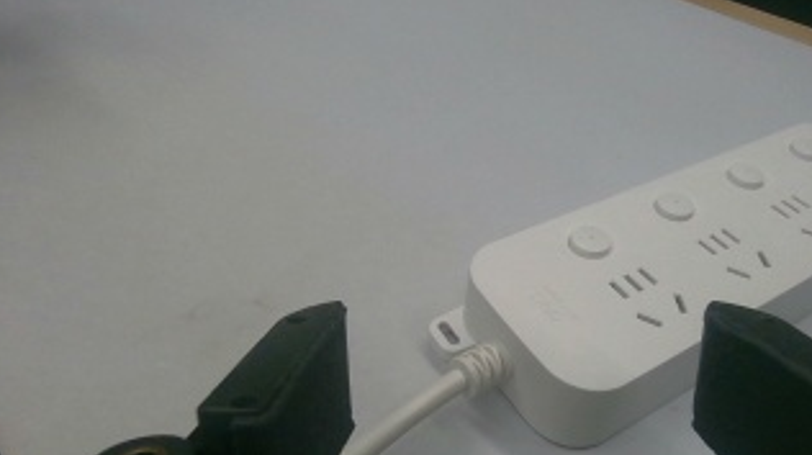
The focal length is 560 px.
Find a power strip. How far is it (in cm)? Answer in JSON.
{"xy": [718, 266], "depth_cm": 18.5}
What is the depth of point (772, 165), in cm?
23.0
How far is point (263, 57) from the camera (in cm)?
33.7
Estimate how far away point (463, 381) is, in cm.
16.2
